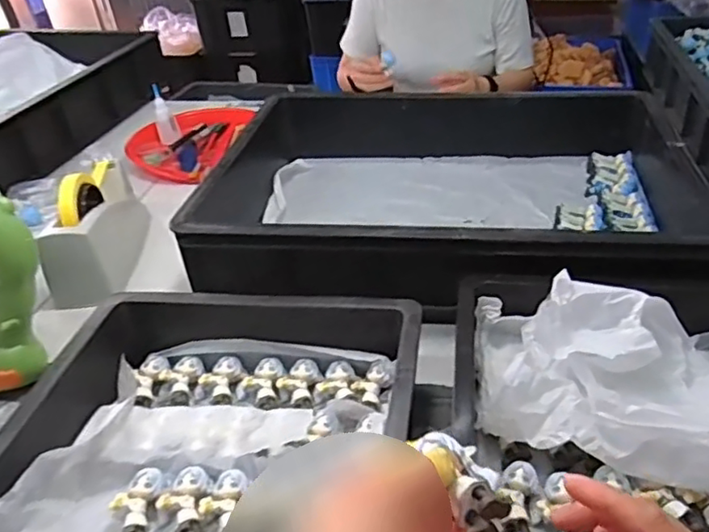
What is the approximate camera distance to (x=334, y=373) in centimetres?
59.1

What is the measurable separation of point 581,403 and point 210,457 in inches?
12.12

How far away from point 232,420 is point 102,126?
780mm

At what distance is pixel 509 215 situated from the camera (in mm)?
792

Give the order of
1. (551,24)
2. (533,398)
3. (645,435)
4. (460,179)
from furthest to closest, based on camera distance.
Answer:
(551,24) → (460,179) → (533,398) → (645,435)

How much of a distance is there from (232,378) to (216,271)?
0.160m

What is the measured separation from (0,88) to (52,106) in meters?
0.332

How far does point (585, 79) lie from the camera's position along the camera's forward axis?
178.5 cm

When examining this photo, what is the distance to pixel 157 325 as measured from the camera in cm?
60.8

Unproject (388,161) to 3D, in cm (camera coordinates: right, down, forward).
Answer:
(5.5, -16.8, 96.1)

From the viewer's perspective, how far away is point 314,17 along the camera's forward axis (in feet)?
7.047

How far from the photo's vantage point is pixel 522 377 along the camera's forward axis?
0.492 m

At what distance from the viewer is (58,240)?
717mm

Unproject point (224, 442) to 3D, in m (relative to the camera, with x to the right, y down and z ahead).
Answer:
(-0.108, 0.149, 0.533)

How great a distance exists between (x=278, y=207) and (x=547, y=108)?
0.407 metres

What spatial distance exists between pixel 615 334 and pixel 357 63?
0.804 metres

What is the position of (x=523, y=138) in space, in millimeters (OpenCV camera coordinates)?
(250, -188, 867)

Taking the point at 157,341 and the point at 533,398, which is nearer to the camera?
the point at 533,398

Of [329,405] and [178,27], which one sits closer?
[329,405]

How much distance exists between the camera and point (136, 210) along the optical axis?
2.931 ft

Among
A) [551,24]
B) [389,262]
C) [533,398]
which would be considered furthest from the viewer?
[551,24]

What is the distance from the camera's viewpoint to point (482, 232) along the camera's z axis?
602mm

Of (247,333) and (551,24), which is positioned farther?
(551,24)
